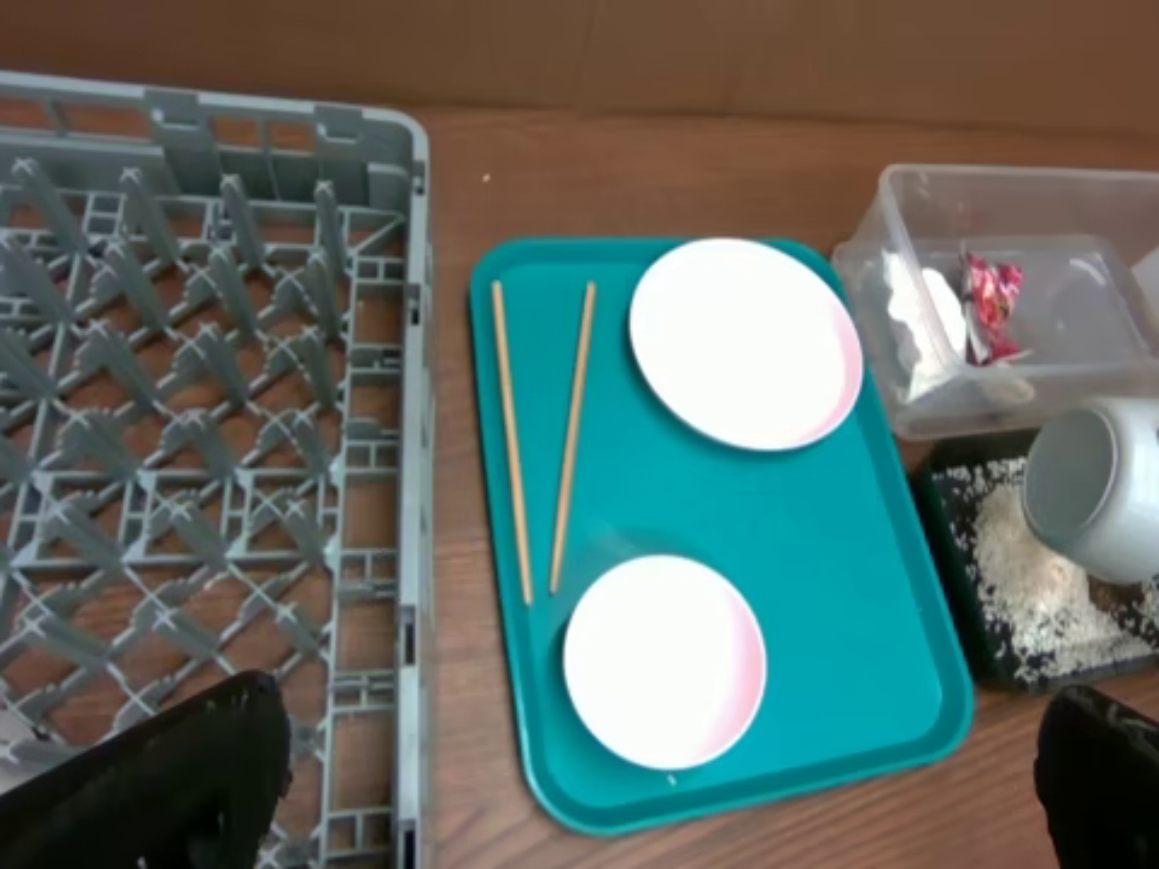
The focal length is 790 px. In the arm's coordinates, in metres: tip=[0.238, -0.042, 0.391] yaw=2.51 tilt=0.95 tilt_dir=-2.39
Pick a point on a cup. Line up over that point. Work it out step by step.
Cup: pixel (1116, 496)
Spot straight below the gripper: (479, 803)
Error right in the image ~ 0.320 m
Error up in the image ~ 0.156 m
Image right, in the arm's axes = (cos(yaw), sin(yaw)) = (cos(2.51), sin(2.51)) = (-0.807, 0.590)
Image up, in the arm's axes = (-sin(yaw), cos(yaw)) = (-0.590, -0.807)
Move = error right * image right + error up * image up = 0.320 * (-0.807, 0.590) + 0.156 * (-0.590, -0.807) = (-0.350, 0.063) m
New position = tip + move = (0.238, -0.042) + (-0.350, 0.063) = (-0.112, 0.021) m
Distance to move = sqrt((-0.350)**2 + 0.063**2) = 0.356 m
Lined up before the move (within 0.02 m)? 0.356 >= 0.02, so no
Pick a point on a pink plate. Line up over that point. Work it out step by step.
Pink plate: pixel (660, 648)
Spot straight below the gripper: (479, 803)
Error right in the image ~ 0.096 m
Error up in the image ~ 0.087 m
Image right, in the arm's axes = (cos(yaw), sin(yaw)) = (cos(2.51), sin(2.51)) = (-0.807, 0.590)
Image up, in the arm's axes = (-sin(yaw), cos(yaw)) = (-0.590, -0.807)
Move = error right * image right + error up * image up = 0.096 * (-0.807, 0.590) + 0.087 * (-0.590, -0.807) = (-0.129, -0.014) m
New position = tip + move = (0.238, -0.042) + (-0.129, -0.014) = (0.109, -0.056) m
Distance to move = sqrt((-0.129)**2 + (-0.014)**2) = 0.130 m
Lined up before the move (within 0.02 m)? 0.130 >= 0.02, so no
